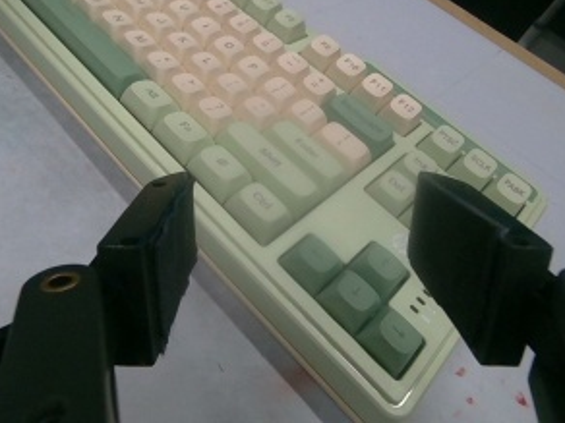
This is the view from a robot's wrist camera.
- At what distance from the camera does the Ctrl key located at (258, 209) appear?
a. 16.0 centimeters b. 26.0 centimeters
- a
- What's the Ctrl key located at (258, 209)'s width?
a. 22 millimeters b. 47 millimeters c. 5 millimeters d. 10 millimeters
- a
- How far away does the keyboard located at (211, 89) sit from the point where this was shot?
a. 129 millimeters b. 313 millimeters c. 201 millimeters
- c
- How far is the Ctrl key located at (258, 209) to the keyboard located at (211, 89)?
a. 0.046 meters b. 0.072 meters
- b
